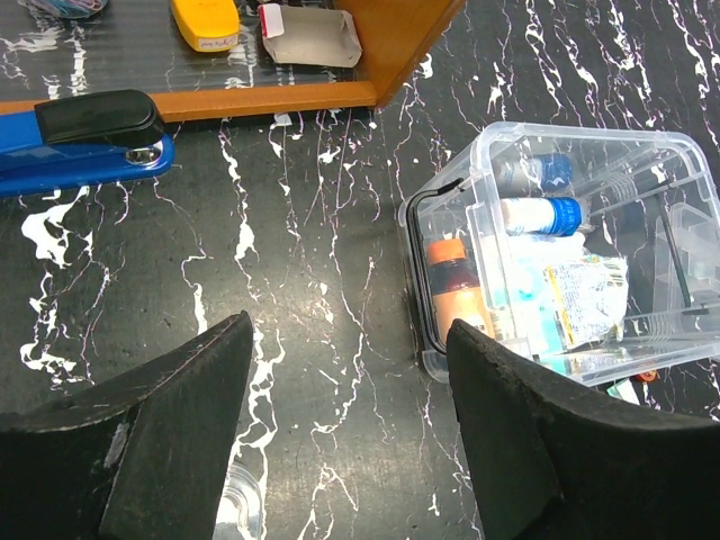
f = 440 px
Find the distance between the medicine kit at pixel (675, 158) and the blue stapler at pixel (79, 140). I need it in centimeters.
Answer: about 41.8cm
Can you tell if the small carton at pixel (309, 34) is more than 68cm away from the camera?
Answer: no
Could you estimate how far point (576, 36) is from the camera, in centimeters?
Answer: about 50.6cm
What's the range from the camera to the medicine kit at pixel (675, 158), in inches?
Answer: about 13.3in
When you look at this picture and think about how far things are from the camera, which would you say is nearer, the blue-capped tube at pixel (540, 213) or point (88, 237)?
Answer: point (88, 237)
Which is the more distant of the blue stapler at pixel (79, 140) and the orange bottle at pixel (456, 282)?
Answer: the orange bottle
